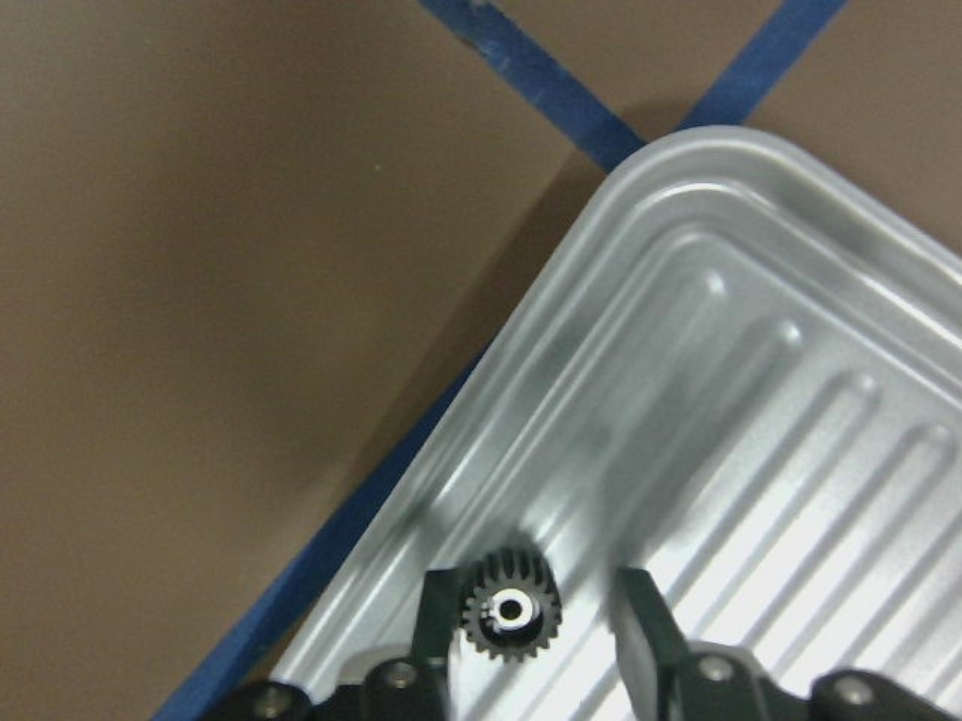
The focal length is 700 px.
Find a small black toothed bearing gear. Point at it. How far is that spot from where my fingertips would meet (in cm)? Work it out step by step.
Where the fingertips would meet: pixel (535, 612), depth ~ 16.0 cm
Small black toothed bearing gear: pixel (513, 601), depth ~ 14.6 cm
Ahead = object depth - fingertip depth = 14.6 - 16.0 = -1.4 cm
Right of the fingertips ~ -0.6 cm
Down from the fingertips ~ -0.7 cm
Distance = sqrt(ahead**2 + right**2 + down**2) = sqrt((-1.4)**2 + (-0.6)**2 + (-0.7)**2) = 1.7 cm
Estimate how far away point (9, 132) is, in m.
0.154
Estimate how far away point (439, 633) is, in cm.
12.8
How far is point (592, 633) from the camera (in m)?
0.157
